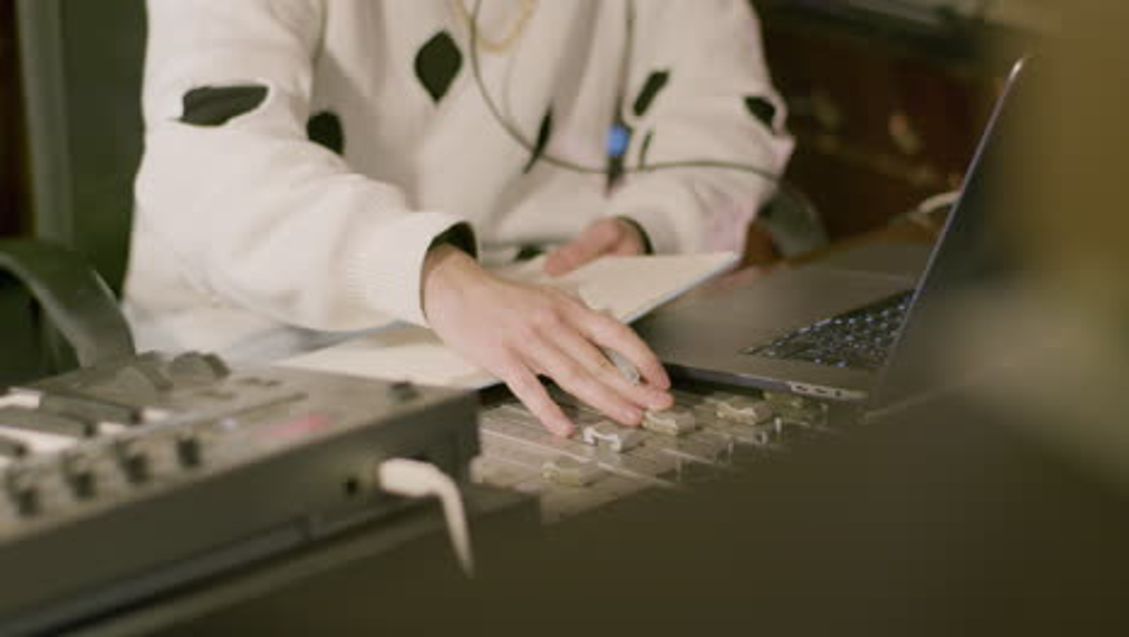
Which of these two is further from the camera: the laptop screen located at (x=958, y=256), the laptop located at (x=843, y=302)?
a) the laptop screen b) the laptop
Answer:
b)
